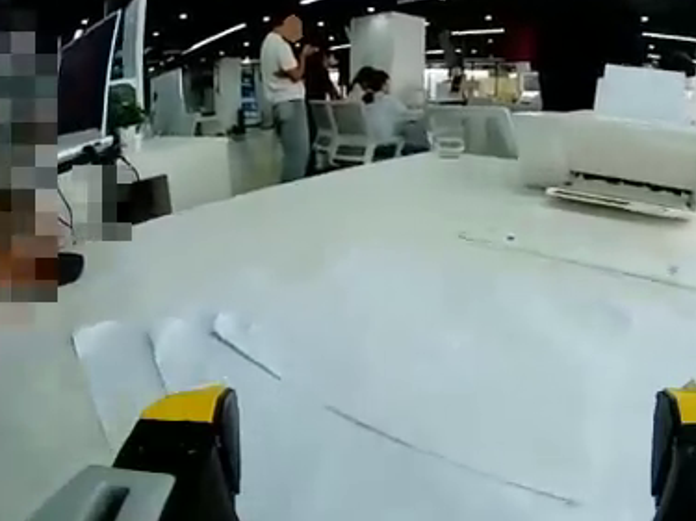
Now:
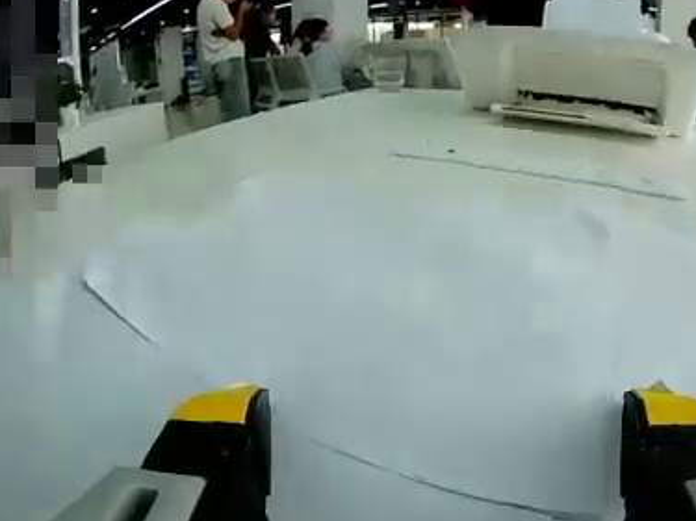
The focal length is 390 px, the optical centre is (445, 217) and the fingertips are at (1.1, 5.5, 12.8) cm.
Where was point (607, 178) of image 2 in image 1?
[640, 267]
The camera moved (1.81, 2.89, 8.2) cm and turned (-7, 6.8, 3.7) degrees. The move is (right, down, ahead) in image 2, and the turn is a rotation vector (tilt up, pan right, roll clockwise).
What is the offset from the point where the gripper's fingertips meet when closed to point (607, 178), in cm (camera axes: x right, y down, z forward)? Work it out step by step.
Same point in image 1: (640, 267)
Lens distortion: too large to triangulate
Estimated depth ~ 33.0 cm
Right of the camera ~ 14.7 cm
Down from the camera ~ -3.5 cm
Offset = (right, down, depth) - fingertips = (14.7, -3.5, 33.0) - (1.1, 5.5, 12.8) = (13.6, -9.0, 20.2) cm
Between the fingers? no
